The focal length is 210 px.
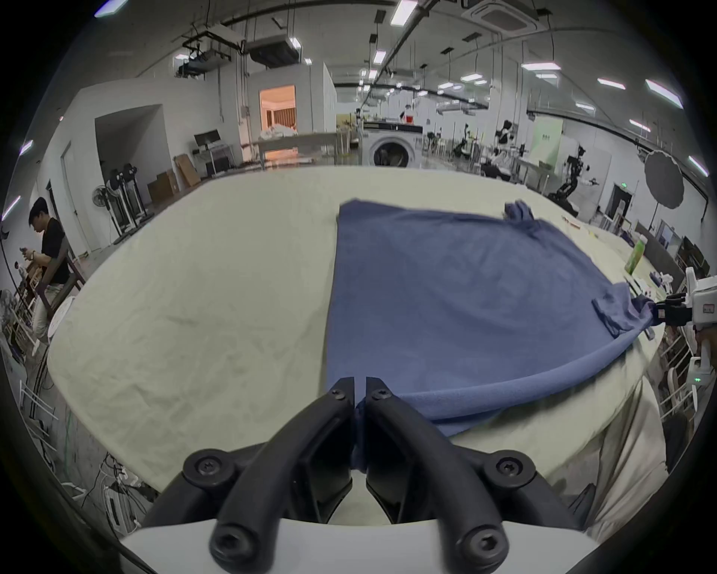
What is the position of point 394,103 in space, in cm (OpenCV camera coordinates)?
(116.9, -614.7, 525.3)

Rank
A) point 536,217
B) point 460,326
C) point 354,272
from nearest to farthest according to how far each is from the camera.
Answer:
point 460,326
point 354,272
point 536,217

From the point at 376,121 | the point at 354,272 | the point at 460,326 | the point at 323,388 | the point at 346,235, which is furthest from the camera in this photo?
the point at 376,121

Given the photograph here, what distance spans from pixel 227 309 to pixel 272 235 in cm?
18.2

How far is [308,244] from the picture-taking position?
0.336m

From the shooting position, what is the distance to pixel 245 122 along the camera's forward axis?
14.262 ft

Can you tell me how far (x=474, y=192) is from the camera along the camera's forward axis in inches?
25.11

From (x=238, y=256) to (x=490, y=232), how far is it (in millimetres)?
489

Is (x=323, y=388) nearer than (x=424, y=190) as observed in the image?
Yes

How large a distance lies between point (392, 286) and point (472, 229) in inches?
10.32

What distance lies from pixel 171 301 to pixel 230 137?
6.729m

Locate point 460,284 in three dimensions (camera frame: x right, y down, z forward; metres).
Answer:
(0.141, -0.003, 0.272)

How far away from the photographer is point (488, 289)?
269 mm

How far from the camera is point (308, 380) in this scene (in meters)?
0.173

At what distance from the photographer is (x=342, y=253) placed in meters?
0.312

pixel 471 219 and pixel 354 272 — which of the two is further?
pixel 471 219

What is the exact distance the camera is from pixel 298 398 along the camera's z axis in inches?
6.27

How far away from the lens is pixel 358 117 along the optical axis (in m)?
5.558

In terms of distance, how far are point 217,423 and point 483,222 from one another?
57.1 cm

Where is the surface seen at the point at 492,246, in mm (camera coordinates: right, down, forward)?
(256, -78, 350)

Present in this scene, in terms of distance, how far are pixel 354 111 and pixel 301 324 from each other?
25.884ft

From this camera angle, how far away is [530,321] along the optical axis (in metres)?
0.226
